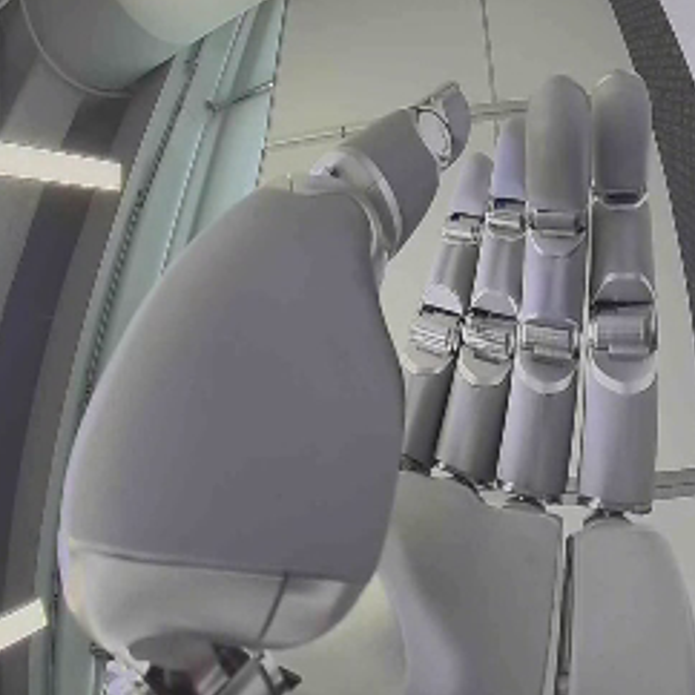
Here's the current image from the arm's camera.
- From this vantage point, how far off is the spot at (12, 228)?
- 1219mm from the camera.
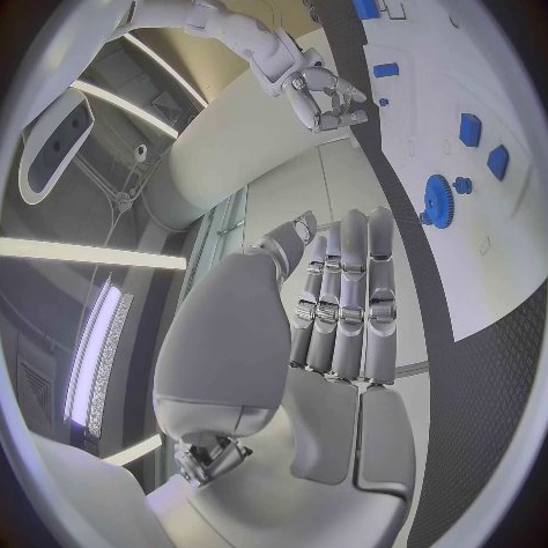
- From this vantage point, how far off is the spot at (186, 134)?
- 990mm from the camera.
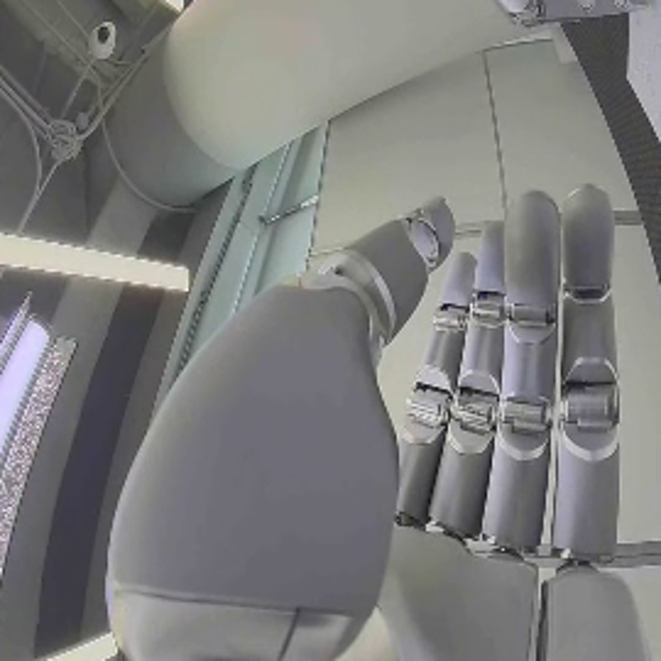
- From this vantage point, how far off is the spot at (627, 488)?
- 547mm from the camera.
